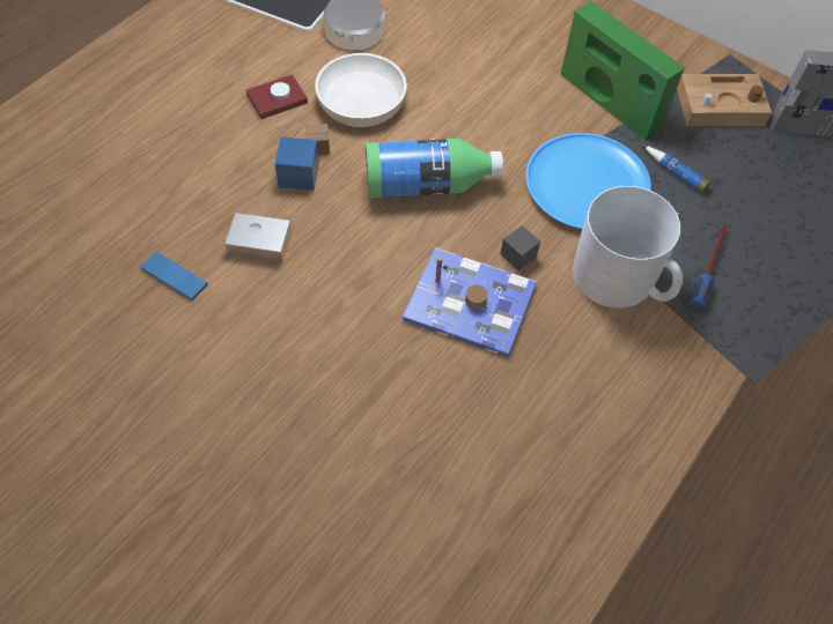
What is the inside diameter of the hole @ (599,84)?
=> 4.9cm
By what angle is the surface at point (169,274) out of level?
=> 1 degree
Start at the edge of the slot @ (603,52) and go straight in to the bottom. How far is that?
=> 1.4cm
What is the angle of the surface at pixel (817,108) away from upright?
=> 0 degrees
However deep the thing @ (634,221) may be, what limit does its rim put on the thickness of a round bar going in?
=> 9.7cm
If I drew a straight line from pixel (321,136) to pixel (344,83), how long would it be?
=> 11.8cm
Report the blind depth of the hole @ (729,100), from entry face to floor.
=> 0.6cm
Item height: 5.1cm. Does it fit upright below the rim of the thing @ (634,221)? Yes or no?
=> yes
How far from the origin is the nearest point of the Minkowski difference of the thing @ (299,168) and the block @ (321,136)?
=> 1.1cm
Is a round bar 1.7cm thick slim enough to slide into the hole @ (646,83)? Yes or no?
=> yes
